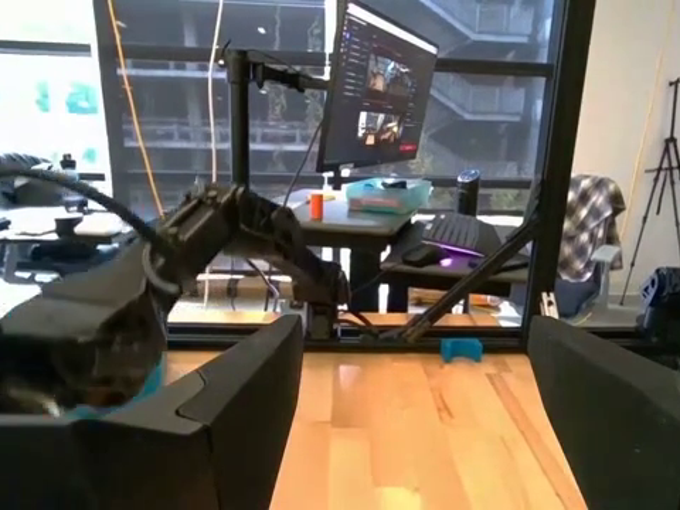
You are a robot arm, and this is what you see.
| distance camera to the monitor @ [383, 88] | 1205 mm |
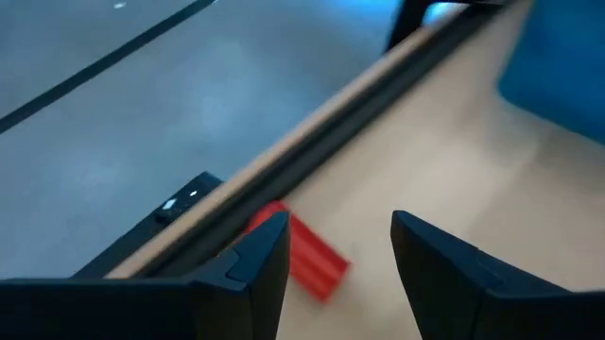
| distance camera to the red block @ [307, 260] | 168 mm |
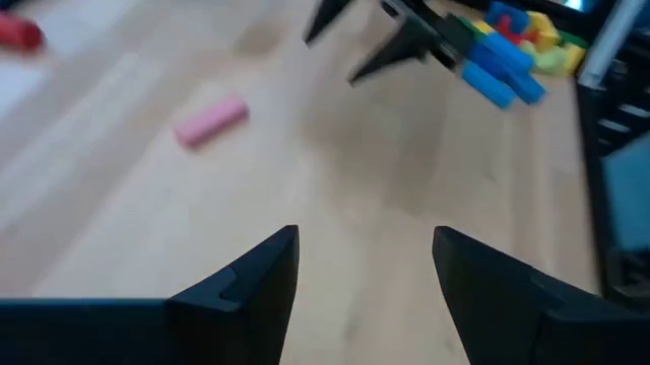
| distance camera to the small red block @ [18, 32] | 339 mm |
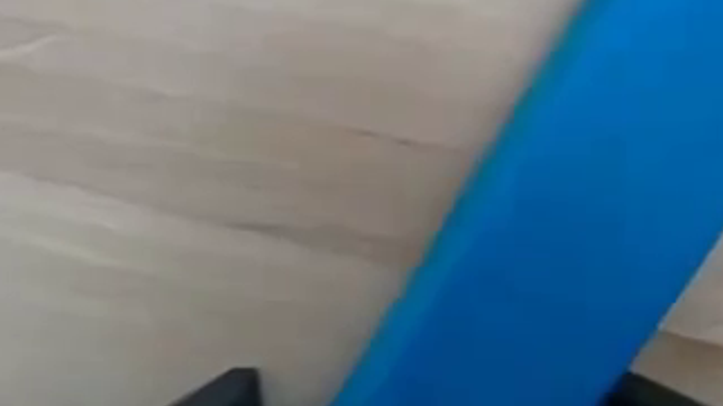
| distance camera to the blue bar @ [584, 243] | 91 mm |
